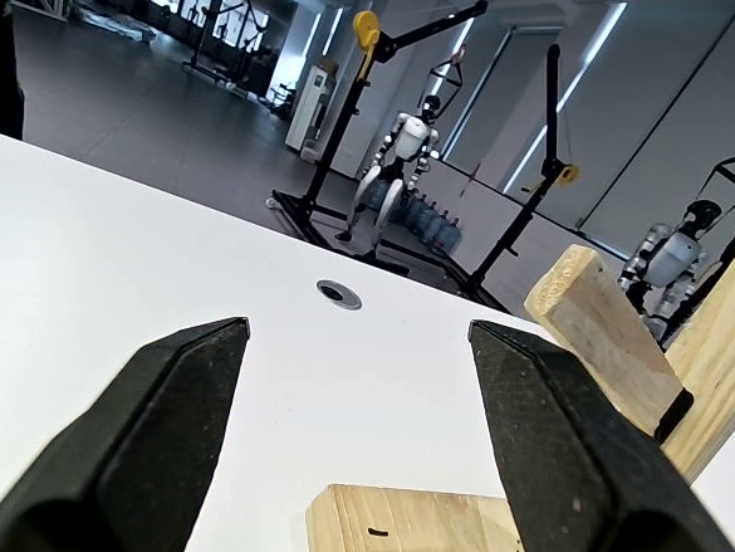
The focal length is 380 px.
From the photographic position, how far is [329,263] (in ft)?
1.658

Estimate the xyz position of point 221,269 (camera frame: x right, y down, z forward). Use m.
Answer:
(-0.138, -0.005, 0.363)

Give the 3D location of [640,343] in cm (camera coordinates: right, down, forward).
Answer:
(10.1, 2.5, 14.0)

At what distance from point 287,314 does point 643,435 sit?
12.32 inches

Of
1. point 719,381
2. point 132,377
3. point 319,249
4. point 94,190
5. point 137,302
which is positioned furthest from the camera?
point 319,249

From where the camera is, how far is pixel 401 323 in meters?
0.446

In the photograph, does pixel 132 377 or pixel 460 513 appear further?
pixel 460 513

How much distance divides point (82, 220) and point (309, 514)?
302 millimetres

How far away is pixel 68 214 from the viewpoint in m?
0.323

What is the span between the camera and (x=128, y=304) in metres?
0.264

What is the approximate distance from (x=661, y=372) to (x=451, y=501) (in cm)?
12.4

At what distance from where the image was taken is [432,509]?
19.4 cm

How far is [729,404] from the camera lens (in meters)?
0.157

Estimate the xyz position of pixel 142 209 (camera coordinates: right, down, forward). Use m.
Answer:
(-0.226, -0.066, 0.390)

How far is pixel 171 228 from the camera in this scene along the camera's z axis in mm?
386

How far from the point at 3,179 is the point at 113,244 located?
0.111 meters

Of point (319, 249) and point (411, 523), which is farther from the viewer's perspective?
point (319, 249)

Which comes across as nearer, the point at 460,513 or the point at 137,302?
the point at 460,513

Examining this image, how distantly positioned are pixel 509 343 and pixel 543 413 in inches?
0.71

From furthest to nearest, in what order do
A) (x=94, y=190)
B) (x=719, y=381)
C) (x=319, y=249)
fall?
(x=319, y=249), (x=94, y=190), (x=719, y=381)

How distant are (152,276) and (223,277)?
6.1cm

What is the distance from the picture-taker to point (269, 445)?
0.216 metres

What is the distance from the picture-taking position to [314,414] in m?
0.254
